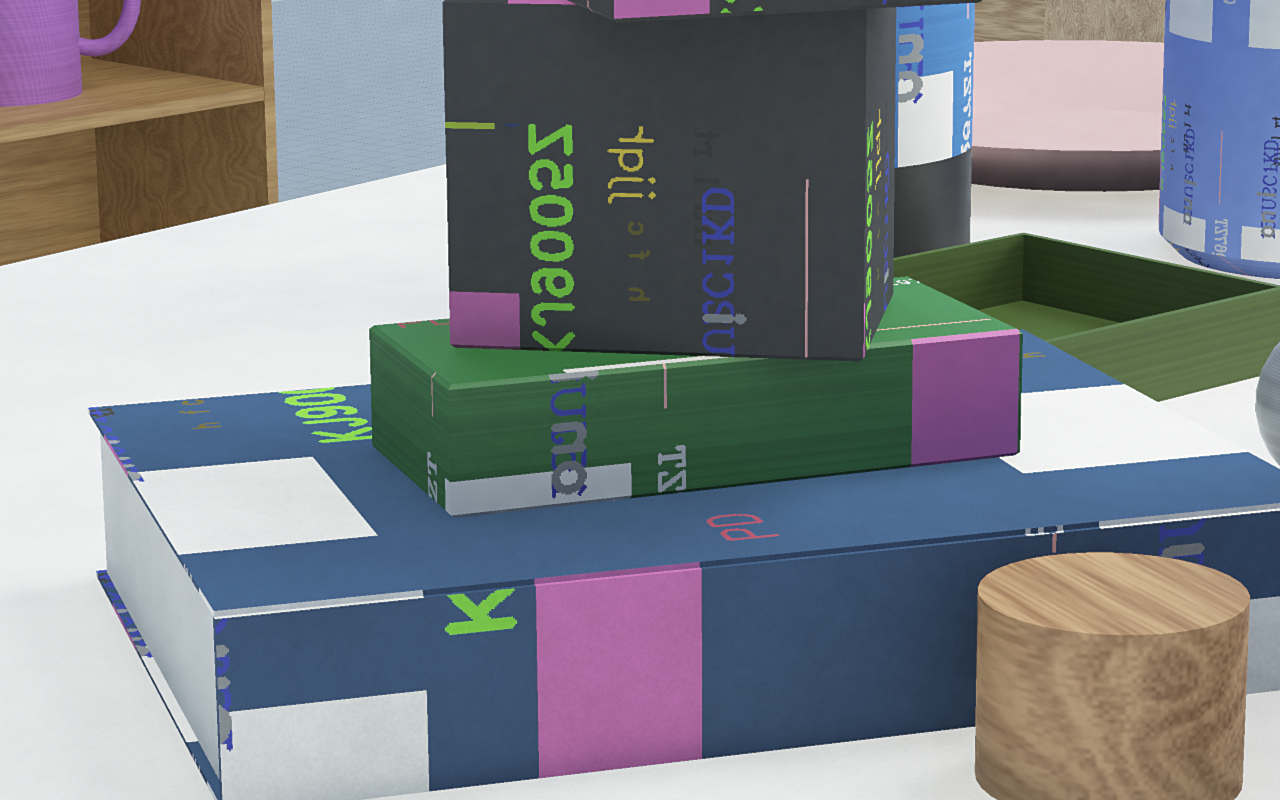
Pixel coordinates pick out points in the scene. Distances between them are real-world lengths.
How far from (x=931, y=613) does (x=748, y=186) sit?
0.08 meters

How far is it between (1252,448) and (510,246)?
0.753 feet

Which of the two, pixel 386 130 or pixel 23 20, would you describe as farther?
pixel 386 130

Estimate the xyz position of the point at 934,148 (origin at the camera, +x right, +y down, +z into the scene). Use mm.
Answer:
(77, -66, 893)

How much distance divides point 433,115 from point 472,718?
4.86 m

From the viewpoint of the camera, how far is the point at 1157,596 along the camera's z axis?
0.56 m

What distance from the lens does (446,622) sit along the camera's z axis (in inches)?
22.00

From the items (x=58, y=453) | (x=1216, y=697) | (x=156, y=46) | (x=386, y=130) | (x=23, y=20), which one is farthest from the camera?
(x=386, y=130)

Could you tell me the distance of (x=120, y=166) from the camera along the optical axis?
82.79 inches

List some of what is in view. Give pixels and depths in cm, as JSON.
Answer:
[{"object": "cylinder", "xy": [1110, 679], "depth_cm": 54.2}]

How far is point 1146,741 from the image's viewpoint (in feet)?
1.79

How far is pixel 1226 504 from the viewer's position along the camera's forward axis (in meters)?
0.60

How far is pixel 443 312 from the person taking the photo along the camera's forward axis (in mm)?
906

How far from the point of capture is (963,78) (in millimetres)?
900

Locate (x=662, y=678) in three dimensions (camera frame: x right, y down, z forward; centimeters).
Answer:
(0.4, 4.7, 57.3)

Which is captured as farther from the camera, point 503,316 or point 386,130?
point 386,130

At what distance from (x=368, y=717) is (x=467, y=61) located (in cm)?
12.1

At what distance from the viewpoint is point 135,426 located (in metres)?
0.66
